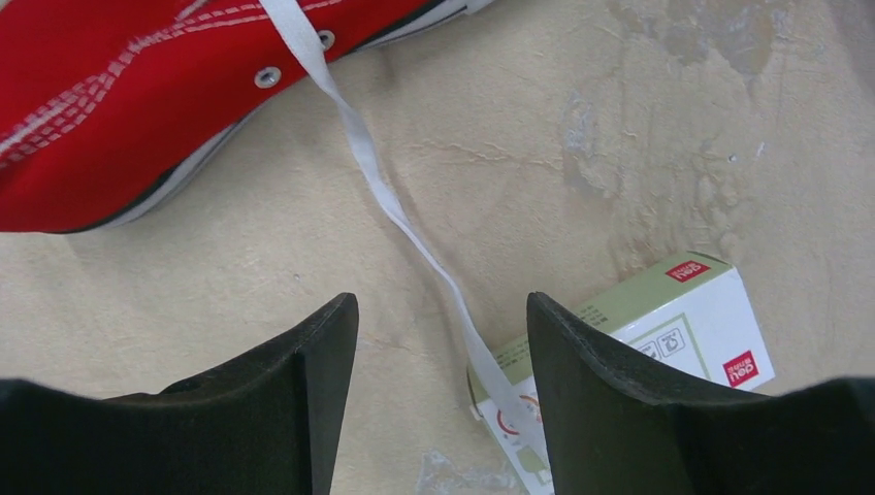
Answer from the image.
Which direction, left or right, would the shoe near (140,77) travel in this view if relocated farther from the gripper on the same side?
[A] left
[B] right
A
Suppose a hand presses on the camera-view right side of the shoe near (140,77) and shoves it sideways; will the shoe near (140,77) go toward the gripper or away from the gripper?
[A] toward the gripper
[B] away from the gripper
B
